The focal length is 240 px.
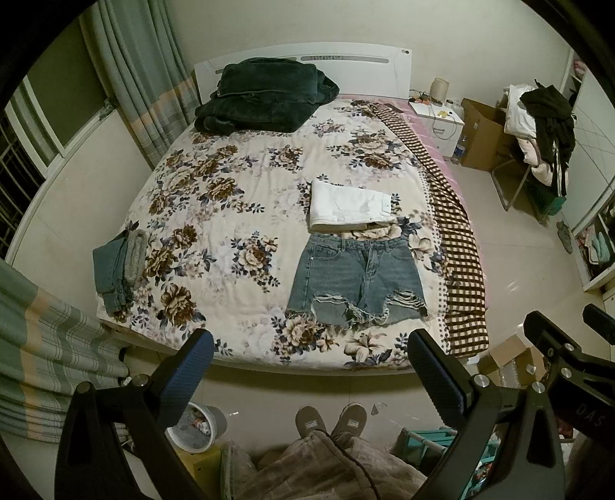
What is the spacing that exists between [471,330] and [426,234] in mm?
441

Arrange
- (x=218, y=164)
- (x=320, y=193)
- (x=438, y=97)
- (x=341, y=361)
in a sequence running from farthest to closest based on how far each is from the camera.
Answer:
(x=438, y=97)
(x=218, y=164)
(x=320, y=193)
(x=341, y=361)

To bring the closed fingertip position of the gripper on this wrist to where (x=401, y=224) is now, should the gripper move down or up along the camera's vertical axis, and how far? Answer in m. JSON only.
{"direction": "up", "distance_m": 0.182}

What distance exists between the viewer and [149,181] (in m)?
1.253

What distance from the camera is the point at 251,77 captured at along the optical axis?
1.300 m

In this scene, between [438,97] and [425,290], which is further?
[438,97]

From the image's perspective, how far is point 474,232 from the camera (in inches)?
34.92

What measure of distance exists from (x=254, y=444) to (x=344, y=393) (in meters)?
0.567

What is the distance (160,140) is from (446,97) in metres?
2.619

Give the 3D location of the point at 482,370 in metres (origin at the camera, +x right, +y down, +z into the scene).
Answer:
(1.084, 0.674, 1.002)

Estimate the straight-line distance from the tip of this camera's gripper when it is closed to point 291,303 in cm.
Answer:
71.7

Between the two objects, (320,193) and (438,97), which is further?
(438,97)

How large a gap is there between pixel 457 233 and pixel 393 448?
3.749 feet

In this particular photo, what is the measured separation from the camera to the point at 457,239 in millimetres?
859

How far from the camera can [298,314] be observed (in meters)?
0.820

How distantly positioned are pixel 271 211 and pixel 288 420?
41.47 inches

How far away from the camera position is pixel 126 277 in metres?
0.839

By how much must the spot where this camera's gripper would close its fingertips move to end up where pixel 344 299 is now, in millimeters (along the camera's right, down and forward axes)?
(141, 107, 687)

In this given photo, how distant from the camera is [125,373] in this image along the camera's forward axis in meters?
1.070

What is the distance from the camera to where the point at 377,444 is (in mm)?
913

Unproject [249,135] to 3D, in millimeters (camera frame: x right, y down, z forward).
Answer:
(-367, -818, 1358)

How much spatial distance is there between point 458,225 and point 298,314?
80.3 cm

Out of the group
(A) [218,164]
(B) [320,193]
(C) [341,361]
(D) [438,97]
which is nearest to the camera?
(C) [341,361]

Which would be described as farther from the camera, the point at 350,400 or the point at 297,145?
the point at 297,145

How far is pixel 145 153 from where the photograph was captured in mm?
1446

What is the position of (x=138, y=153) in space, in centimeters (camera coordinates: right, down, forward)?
(-133.1, -85.2, 138.0)

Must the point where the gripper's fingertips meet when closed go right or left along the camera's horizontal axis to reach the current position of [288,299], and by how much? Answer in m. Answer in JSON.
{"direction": "left", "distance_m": 0.060}
